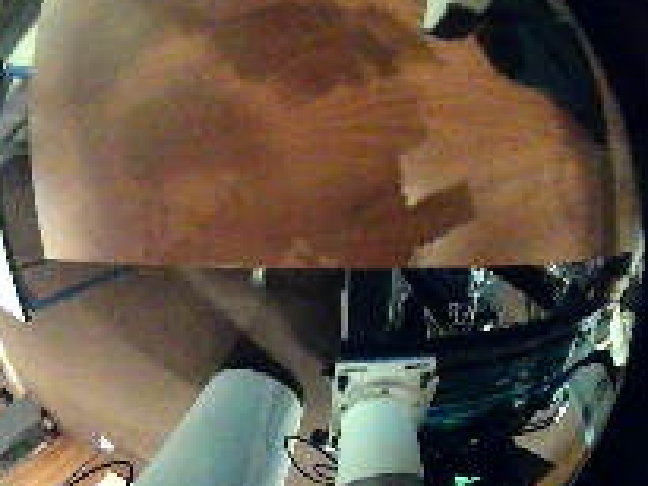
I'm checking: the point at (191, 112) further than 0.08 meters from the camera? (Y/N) Y
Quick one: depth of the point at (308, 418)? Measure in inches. About 46 inches
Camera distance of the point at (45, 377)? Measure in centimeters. About 136 centimeters
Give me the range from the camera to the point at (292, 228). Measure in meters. About 0.20 meters
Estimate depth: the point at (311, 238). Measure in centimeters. About 20 centimeters
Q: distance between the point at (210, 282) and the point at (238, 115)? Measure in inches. About 38 inches
